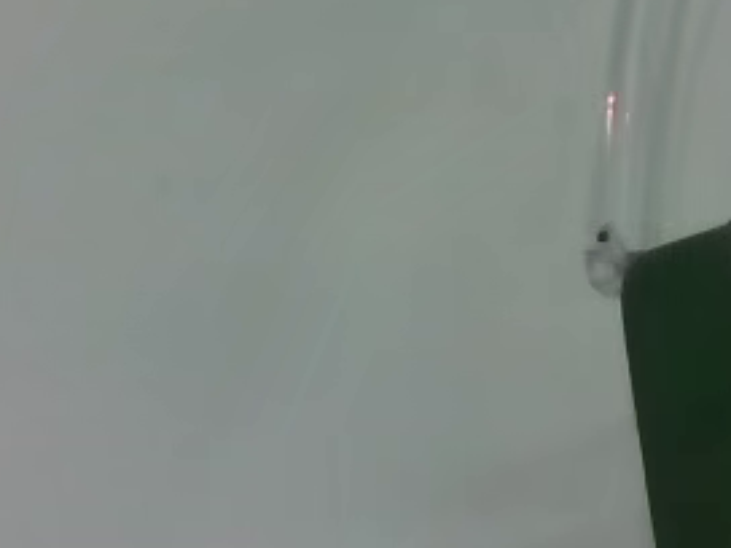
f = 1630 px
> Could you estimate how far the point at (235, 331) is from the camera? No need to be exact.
~36 cm
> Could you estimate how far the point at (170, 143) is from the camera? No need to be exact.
~40 cm
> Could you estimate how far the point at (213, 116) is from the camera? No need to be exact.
~40 cm
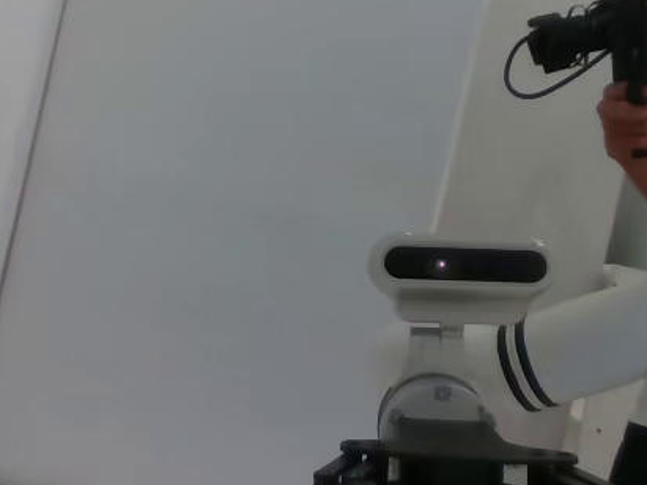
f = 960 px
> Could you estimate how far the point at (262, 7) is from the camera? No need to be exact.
~91 cm
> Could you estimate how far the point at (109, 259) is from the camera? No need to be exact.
~92 cm
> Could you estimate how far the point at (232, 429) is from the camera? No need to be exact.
~91 cm
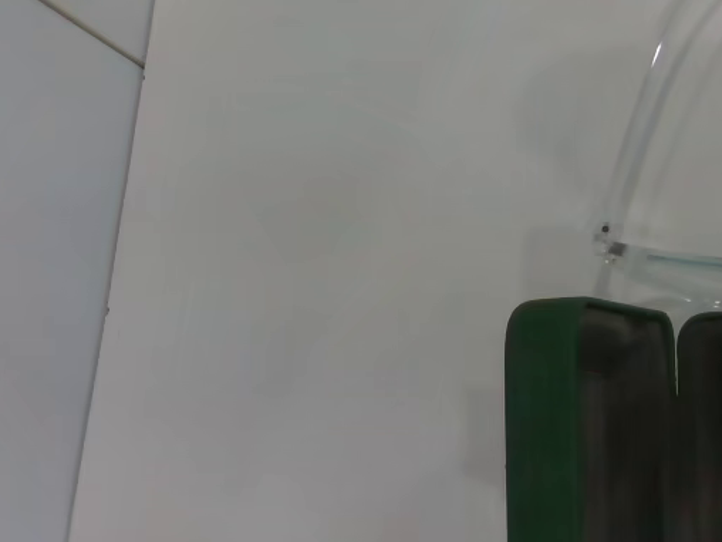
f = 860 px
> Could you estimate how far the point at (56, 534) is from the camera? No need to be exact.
~40 cm
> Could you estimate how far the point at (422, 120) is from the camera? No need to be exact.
~37 cm
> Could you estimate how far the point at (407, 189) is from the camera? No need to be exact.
~36 cm
